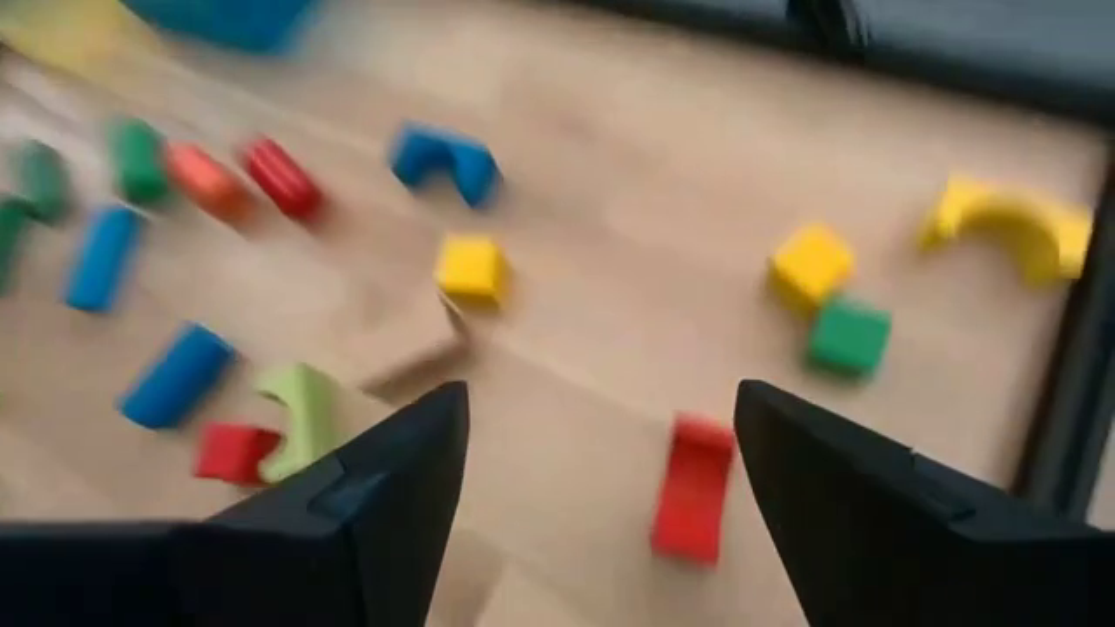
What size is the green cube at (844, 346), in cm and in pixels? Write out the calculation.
True span ≈ 3.5 cm
Edges: (836, 373), (859, 304)
Span in pixels = √((859 − 836)² + (373 − 304)²) = 73 px
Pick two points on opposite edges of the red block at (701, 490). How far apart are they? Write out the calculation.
True span ≈ 3.0 cm
Edges: (660, 484), (726, 495)
Span in pixels = √((726 − 660)² + (495 − 484)²) = 67 px
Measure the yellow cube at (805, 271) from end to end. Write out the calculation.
True span ≈ 4.1 cm
Edges: (780, 297), (841, 237)
Span in pixels = √((841 − 780)² + (297 − 237)²) = 86 px
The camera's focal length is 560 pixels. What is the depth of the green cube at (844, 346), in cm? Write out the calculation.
Depth = focal length × true span / span in pixels = 560 × 3.5 / 73 = 26.8 cm
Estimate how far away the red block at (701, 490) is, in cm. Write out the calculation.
Depth = focal length × true span / span in pixels = 560 × 3.0 / 67 = 25.1 cm
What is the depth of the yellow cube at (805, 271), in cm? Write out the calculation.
Depth = focal length × true span / span in pixels = 560 × 4.1 / 86 = 26.7 cm
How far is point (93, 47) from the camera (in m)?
0.491
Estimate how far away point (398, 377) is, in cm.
30.4
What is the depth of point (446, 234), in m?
0.353
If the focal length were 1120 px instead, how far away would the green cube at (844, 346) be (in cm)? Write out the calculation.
Depth = focal length × true span / span in pixels = 1120 × 3.5 / 73 = 53.7 cm
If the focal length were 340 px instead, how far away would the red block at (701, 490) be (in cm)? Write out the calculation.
Depth = focal length × true span / span in pixels = 340 × 3.0 / 67 = 15.2 cm
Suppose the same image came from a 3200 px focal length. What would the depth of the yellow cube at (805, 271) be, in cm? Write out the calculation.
Depth = focal length × true span / span in pixels = 3200 × 4.1 / 86 = 152.6 cm
